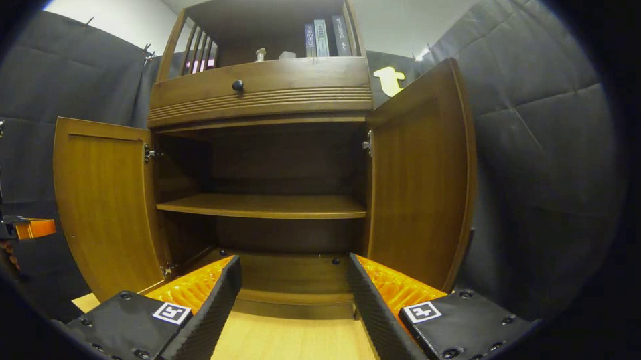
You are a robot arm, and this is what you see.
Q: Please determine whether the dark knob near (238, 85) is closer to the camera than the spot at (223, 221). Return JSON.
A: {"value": true}
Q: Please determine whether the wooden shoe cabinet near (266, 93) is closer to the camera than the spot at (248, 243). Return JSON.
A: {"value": true}
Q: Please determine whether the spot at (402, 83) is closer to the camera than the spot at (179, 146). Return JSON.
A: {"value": false}
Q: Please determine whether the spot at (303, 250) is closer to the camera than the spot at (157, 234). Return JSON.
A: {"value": false}
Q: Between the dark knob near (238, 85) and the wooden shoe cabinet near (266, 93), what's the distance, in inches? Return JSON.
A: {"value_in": 2.6}
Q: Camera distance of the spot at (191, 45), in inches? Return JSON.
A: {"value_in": 20.1}
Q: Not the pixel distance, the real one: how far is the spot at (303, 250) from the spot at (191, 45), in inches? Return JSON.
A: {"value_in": 38.0}
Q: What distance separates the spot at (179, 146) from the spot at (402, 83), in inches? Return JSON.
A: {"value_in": 54.8}
